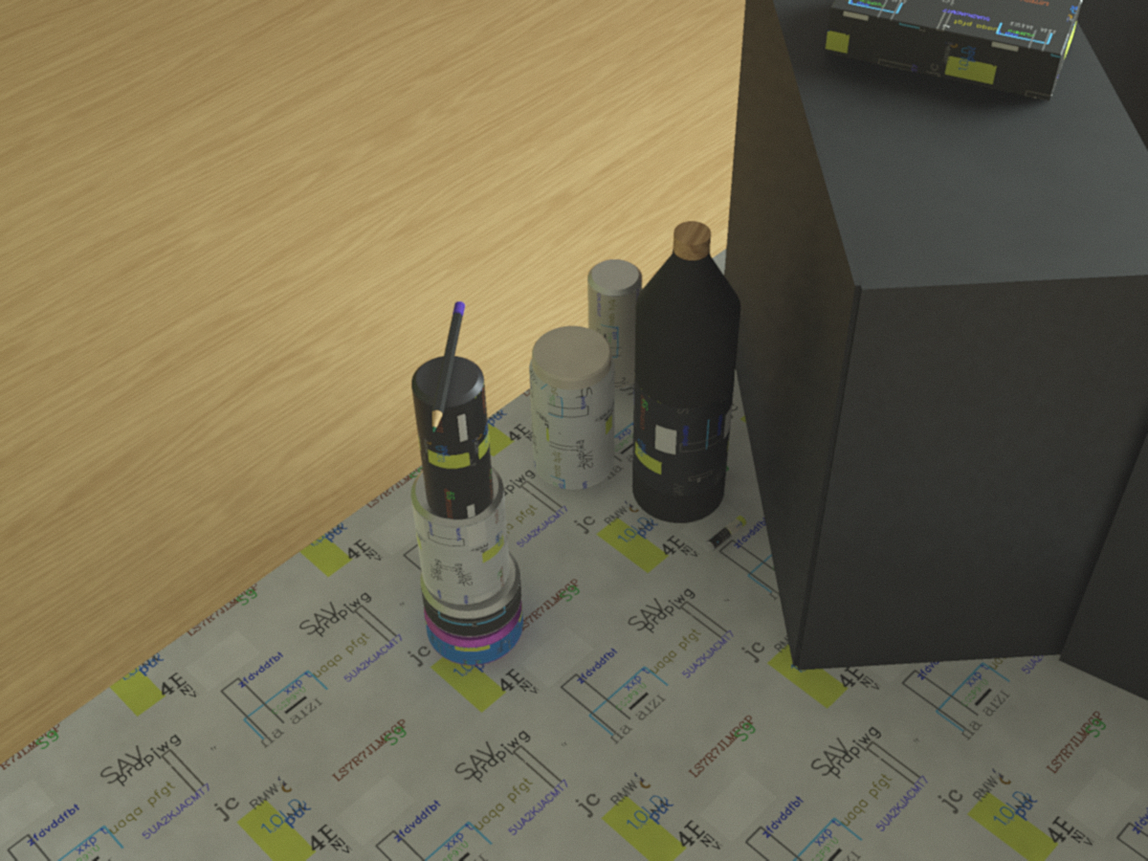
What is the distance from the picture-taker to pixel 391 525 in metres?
1.39

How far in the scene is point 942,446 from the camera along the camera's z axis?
42.07 inches

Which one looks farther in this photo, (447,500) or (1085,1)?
(1085,1)

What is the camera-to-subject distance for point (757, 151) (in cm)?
131.2

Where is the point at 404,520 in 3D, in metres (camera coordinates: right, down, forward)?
(-0.159, 0.085, 1.389)

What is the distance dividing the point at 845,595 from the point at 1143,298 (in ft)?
1.14

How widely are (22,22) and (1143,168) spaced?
3.17 meters

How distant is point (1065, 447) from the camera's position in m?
1.08

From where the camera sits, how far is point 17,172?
3.17m

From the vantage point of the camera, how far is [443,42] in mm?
3487

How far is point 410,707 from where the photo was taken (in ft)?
4.10

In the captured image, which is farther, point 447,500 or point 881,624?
point 881,624

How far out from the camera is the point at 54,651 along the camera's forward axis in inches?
91.22

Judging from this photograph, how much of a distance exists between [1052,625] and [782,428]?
0.916 ft

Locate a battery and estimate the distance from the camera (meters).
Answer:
(726,533), 1.360 meters

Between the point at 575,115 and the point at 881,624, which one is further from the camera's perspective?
the point at 575,115

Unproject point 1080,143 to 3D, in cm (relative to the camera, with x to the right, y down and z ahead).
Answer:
(36.1, -20.5, 105.7)

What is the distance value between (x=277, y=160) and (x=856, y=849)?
93.71 inches
